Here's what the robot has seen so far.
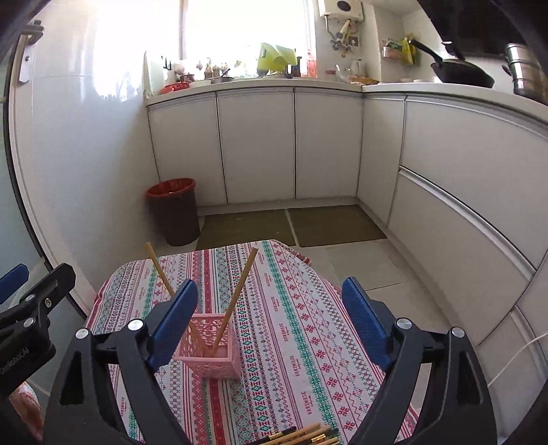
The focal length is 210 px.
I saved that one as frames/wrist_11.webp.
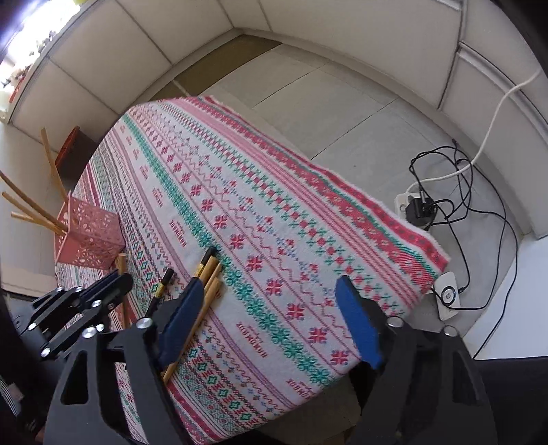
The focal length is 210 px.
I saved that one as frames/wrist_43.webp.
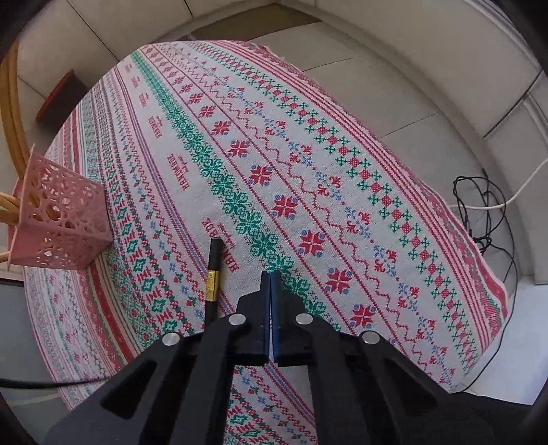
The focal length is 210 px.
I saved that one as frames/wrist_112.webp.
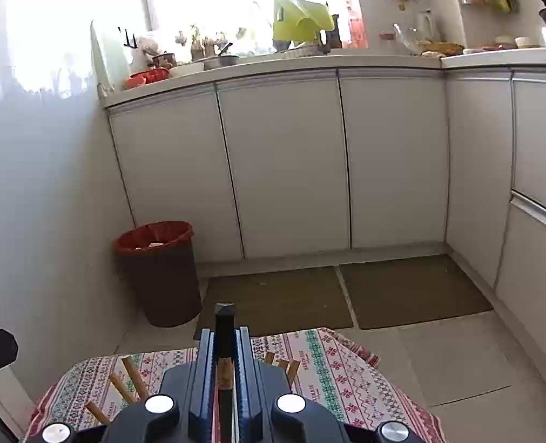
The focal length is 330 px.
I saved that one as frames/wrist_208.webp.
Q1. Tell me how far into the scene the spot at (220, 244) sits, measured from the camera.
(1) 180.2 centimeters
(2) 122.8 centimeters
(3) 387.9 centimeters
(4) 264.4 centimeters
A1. (2) 122.8 centimeters

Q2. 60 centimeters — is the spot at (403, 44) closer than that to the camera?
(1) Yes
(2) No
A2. (2) No

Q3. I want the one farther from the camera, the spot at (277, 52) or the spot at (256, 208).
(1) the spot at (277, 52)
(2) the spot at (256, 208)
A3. (1) the spot at (277, 52)

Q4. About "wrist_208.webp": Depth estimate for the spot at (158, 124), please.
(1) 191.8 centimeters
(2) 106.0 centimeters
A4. (2) 106.0 centimeters

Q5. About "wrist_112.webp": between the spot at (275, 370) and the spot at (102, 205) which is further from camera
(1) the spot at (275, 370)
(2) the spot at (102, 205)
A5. (2) the spot at (102, 205)

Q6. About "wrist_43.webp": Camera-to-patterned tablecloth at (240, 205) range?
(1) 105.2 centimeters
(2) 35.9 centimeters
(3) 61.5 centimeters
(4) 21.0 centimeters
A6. (4) 21.0 centimeters

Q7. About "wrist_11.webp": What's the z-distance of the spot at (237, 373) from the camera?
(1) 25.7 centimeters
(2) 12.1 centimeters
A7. (1) 25.7 centimeters

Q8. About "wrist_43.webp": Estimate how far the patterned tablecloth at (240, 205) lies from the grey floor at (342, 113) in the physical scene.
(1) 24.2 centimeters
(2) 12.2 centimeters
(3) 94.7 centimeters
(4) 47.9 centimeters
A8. (4) 47.9 centimeters

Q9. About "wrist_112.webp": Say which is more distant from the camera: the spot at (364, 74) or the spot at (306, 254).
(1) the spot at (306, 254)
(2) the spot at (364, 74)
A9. (2) the spot at (364, 74)

